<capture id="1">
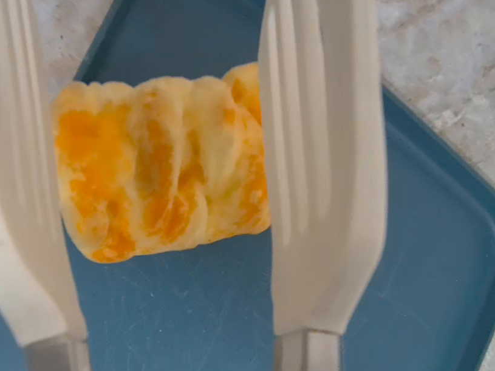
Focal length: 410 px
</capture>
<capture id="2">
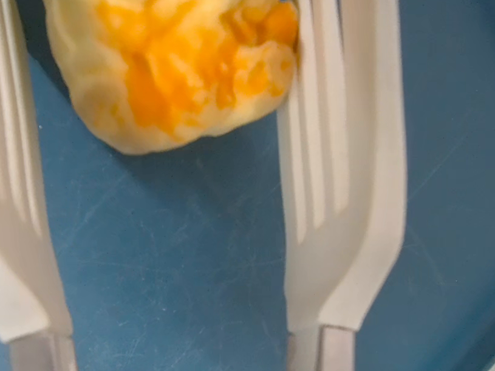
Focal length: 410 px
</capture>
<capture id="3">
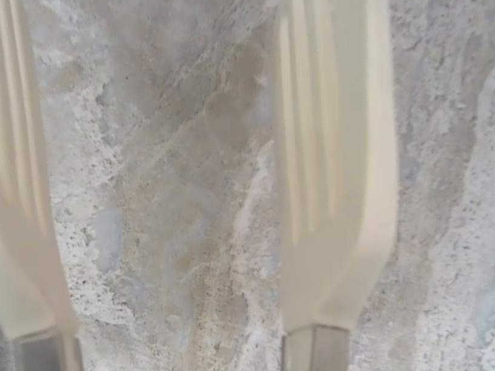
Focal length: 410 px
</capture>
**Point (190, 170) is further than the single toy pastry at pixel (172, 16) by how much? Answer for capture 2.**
That's about 1.8 inches.

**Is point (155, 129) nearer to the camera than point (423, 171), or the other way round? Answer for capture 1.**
Pretty sure it's point (155, 129).

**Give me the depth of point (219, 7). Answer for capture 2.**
The depth is 3.6 inches.

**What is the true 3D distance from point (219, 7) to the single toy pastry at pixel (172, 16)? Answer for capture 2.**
Roughly 0.4 inches.

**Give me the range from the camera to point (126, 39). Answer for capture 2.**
Maybe 3.5 inches.

